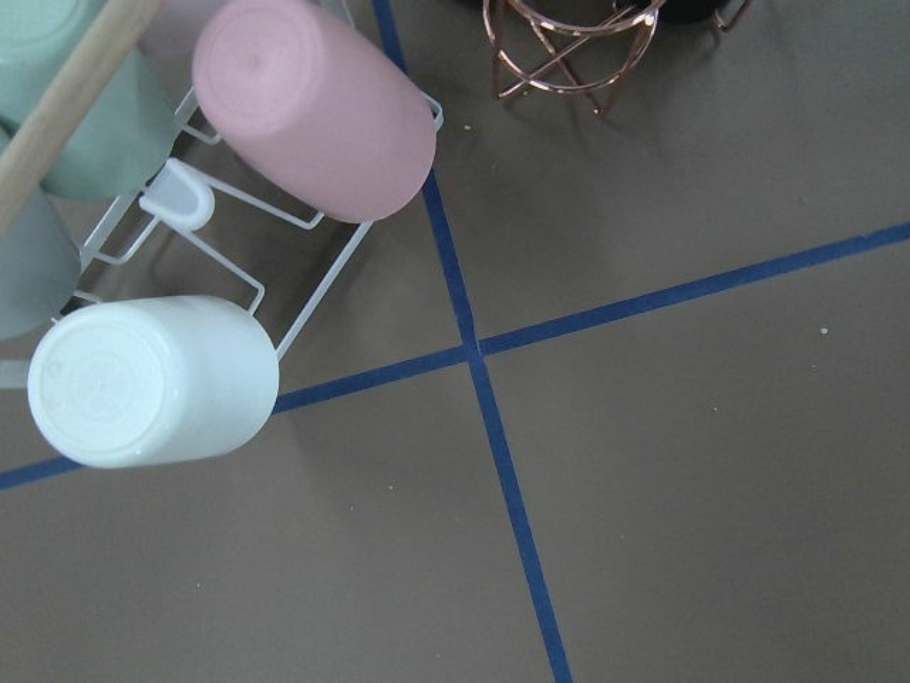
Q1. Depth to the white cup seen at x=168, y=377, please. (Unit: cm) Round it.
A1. Approximately 23 centimetres.

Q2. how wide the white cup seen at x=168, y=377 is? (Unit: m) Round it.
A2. Approximately 0.06 metres.

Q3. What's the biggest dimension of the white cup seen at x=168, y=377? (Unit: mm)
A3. Approximately 99 millimetres.

